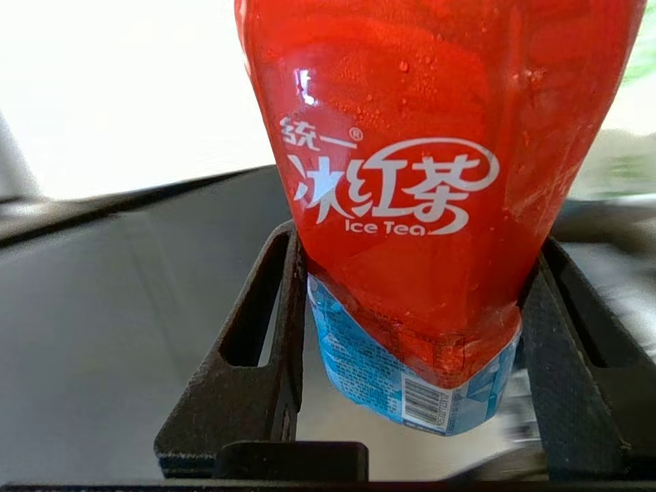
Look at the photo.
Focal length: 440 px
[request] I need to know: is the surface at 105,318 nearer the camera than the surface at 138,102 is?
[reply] No
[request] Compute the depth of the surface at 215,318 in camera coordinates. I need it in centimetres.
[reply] 90.2 cm
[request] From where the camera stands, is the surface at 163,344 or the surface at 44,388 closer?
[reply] The surface at 44,388
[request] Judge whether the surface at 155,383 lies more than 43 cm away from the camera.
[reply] Yes
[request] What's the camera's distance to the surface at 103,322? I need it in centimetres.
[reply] 74.5 cm
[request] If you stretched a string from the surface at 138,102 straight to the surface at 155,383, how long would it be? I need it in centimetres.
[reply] 46.8 cm
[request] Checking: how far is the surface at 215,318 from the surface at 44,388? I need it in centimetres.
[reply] 29.8 cm
